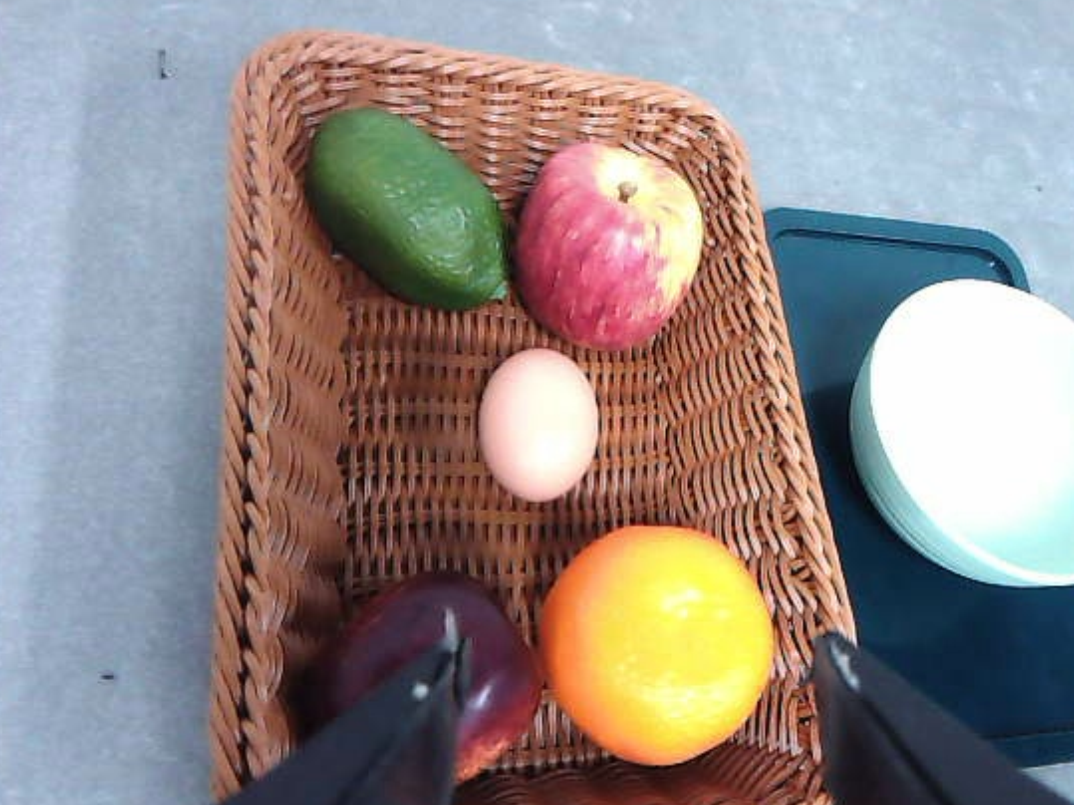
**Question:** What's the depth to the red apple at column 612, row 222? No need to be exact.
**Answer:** about 0.32 m

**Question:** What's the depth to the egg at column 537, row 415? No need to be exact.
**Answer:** about 0.32 m

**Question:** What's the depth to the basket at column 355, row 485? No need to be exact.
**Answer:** about 0.33 m

